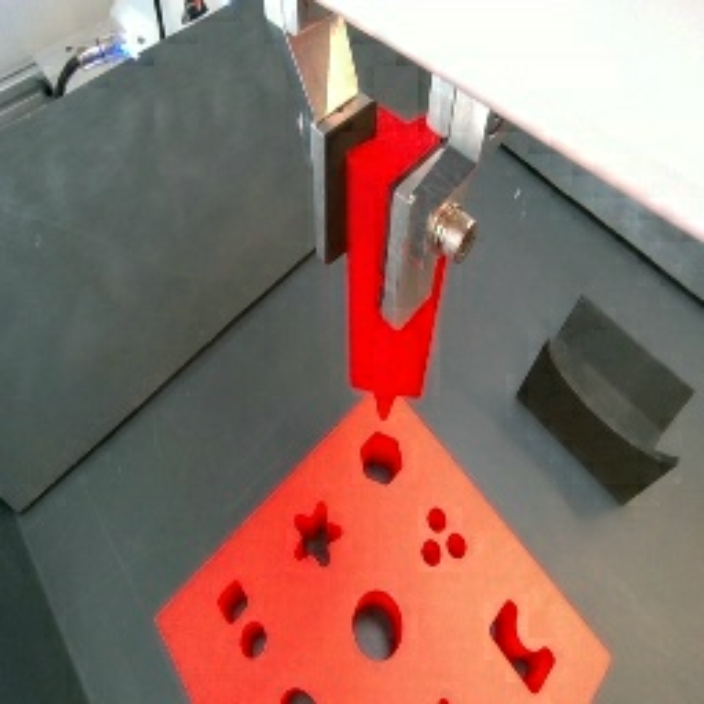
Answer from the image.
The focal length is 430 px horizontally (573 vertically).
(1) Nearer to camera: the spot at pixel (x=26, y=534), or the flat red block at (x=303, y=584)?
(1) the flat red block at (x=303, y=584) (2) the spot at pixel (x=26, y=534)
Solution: 1
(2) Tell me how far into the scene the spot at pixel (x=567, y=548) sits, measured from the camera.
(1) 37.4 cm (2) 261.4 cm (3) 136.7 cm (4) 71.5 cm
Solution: 1
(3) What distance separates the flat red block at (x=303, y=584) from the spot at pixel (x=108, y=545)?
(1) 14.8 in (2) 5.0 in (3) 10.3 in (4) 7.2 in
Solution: 4
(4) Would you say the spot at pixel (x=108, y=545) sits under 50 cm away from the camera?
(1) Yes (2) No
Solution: 1
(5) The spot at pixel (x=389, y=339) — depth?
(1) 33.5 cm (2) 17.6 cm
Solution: 2
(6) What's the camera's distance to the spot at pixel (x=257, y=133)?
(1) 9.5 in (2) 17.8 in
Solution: 2
